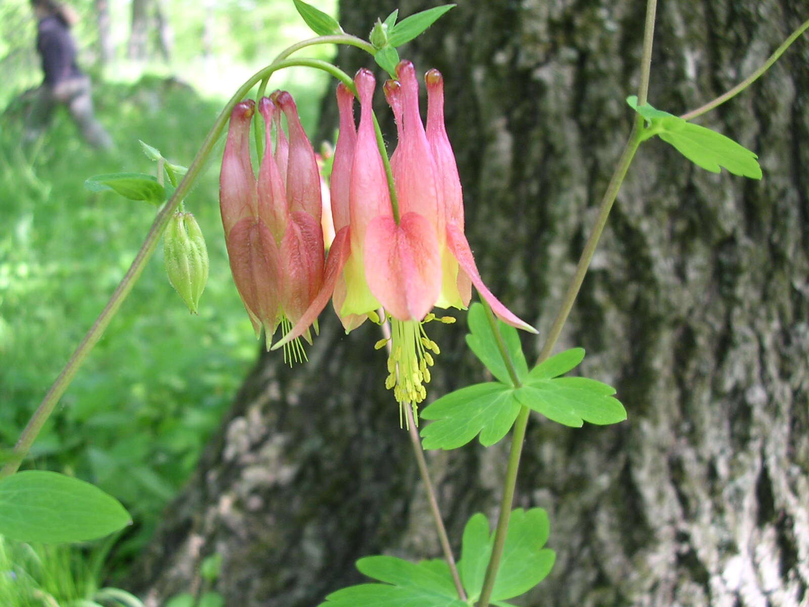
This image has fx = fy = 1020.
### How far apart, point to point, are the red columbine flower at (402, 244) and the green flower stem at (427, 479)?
48 mm

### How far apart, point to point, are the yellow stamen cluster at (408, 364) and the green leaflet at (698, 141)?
45 mm

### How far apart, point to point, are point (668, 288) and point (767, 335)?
18 mm

